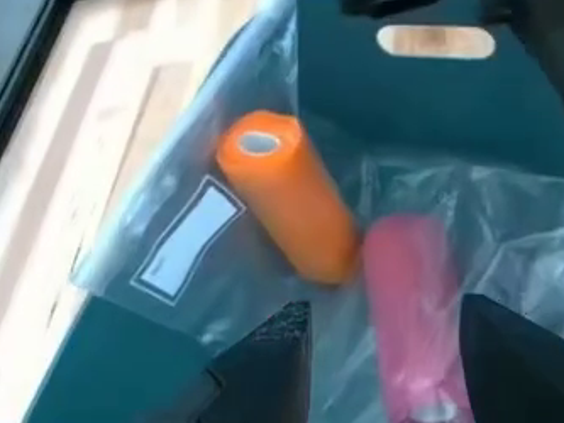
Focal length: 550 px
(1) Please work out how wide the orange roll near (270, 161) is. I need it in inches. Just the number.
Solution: 1.6
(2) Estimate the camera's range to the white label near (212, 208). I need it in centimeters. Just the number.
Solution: 24.6
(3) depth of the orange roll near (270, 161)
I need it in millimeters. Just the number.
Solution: 249
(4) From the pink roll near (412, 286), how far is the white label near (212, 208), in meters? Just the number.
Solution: 0.099
